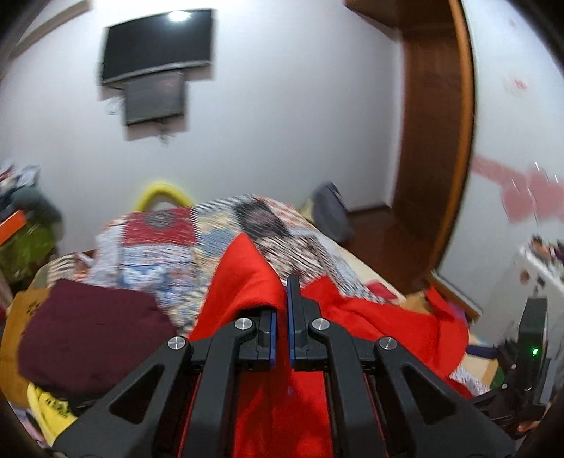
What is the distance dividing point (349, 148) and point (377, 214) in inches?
31.10

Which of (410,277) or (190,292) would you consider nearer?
(190,292)

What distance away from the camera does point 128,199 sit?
117.0cm

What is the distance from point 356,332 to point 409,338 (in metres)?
0.118

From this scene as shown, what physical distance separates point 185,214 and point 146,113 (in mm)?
797

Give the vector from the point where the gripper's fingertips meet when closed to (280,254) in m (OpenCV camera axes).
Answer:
(-0.006, 0.043, 0.467)

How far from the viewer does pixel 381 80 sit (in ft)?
5.065

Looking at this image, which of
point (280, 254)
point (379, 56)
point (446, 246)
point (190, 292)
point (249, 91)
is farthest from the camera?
point (379, 56)

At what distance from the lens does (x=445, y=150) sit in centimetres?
136.0

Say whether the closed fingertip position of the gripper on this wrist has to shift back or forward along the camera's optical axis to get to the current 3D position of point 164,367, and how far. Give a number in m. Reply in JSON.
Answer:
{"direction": "back", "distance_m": 0.082}

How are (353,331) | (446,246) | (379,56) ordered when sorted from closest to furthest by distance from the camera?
1. (353,331)
2. (446,246)
3. (379,56)

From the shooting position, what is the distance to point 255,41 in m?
1.045

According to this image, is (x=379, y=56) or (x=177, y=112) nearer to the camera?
(x=177, y=112)

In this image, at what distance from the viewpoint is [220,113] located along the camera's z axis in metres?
1.212

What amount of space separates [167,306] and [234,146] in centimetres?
114.8

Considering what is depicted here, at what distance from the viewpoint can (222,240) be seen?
0.650 meters

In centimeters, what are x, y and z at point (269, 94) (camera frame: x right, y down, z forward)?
(-9.0, -89.6, 127.3)

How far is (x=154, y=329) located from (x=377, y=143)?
2.149 metres

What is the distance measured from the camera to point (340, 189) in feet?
6.171

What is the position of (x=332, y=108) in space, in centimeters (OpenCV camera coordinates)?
(39.7, -93.2, 150.4)

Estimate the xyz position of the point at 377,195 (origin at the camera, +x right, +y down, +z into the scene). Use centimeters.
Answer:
(100.5, -32.5, 213.6)

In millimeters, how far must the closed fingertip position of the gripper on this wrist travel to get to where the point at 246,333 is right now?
61

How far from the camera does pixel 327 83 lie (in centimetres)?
138.7

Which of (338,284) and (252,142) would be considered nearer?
(338,284)

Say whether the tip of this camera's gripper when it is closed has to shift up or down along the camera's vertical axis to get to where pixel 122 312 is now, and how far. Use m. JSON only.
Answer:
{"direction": "down", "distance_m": 0.103}

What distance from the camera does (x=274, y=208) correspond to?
2.689 ft

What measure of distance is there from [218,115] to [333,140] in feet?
3.018
